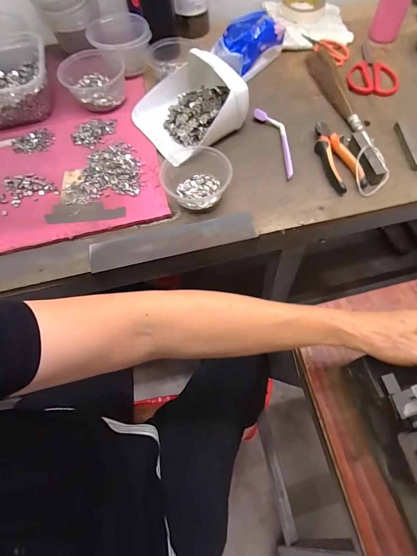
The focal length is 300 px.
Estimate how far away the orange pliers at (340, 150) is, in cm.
52.2
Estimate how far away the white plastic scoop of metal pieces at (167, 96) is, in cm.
53.2
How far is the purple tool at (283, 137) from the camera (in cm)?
54.2
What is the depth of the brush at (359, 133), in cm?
56.9
